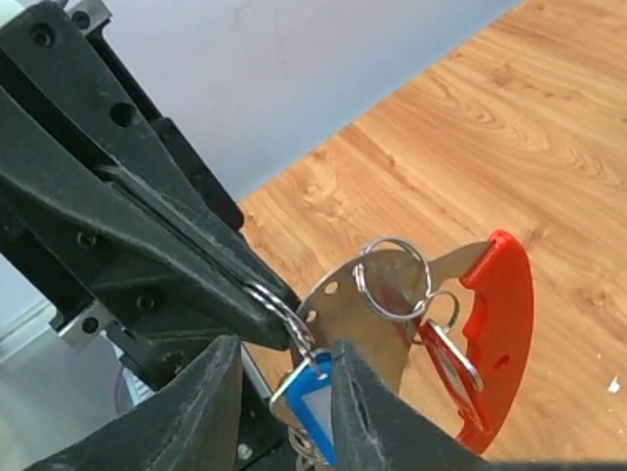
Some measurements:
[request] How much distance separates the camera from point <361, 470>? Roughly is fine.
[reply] Approx. 0.08 meters
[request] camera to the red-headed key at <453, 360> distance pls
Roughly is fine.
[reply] Approx. 0.18 meters
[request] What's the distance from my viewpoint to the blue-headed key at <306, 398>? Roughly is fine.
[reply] Approx. 0.16 meters
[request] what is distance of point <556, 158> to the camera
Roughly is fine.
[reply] Approx. 0.67 meters
